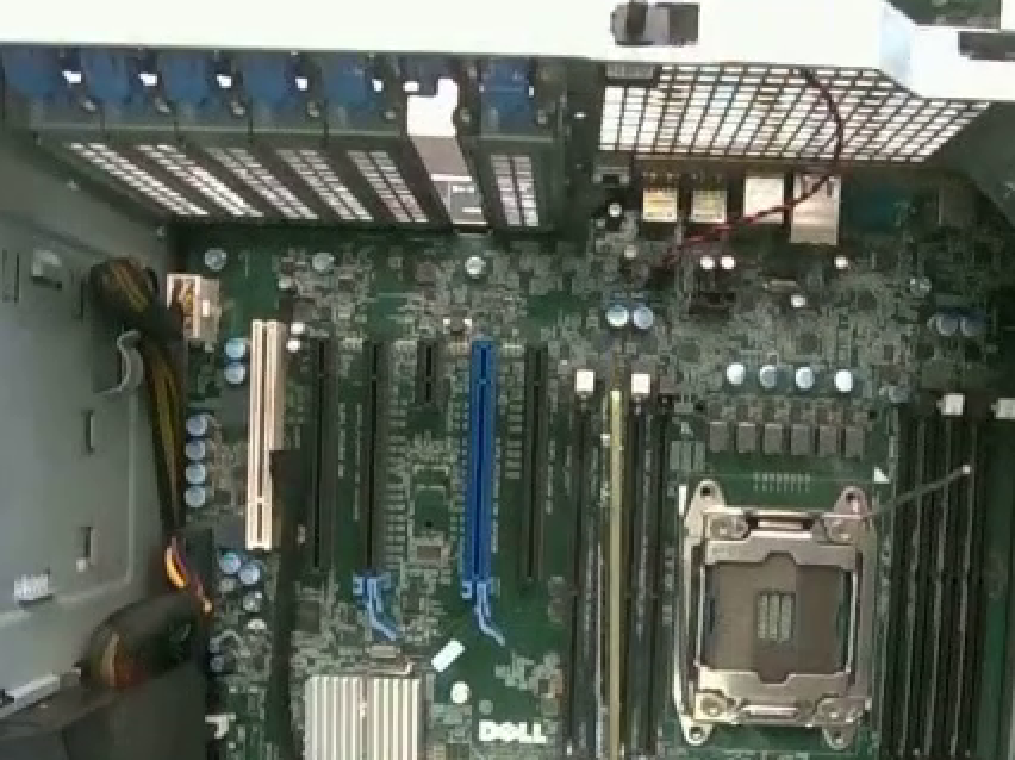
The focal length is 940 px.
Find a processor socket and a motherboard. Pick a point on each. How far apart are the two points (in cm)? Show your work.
Processor socket: at (775, 582), depth: about 36.3 cm
Motherboard: at (658, 487), depth: about 36.3 cm
Difference across the image: about 5.8 cm
Depth difference = 36.3 - 36.3 = 0.0 cm
Total distance = sqrt(difference across the image^2 + depth difference^2) = sqrt(5.8^2 + 0.0^2) = 5.8 cm
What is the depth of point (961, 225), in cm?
33.5
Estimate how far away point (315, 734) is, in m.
0.36
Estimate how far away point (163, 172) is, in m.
0.29
